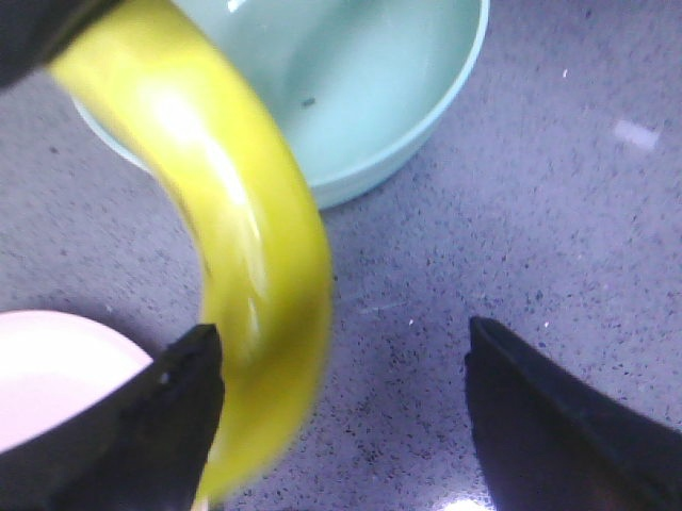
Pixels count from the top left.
**If the end effector travels 500 mm straight along where it's pointed, does it stop short of the bowl at (362, 96)? True or false?**
False.

**Work out where to send the fingers, relative to themselves, to reach the blurred banana at (236, 245).**
Left 25 mm, then up 25 mm, then forward 20 mm.

**What's the vertical misalignment between the gripper heading and the bowl at (362, 96), seen in the wrist cam?**
Up 38 mm.

